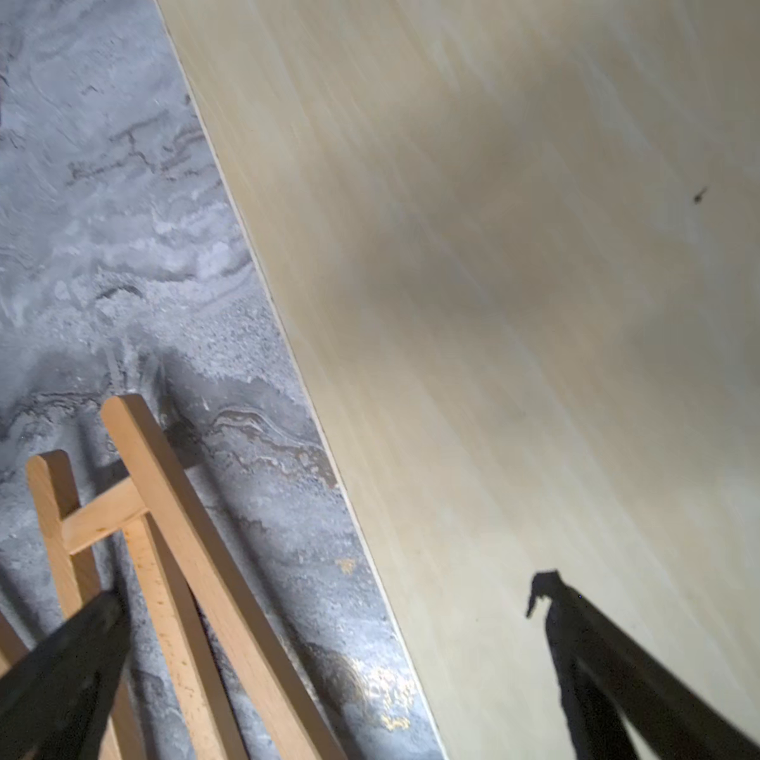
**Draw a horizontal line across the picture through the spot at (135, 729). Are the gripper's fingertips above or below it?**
above

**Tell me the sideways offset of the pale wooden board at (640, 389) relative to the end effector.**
11.0 centimeters right

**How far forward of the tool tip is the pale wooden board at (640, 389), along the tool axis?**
7.6 centimeters

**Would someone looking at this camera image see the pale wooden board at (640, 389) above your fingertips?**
yes

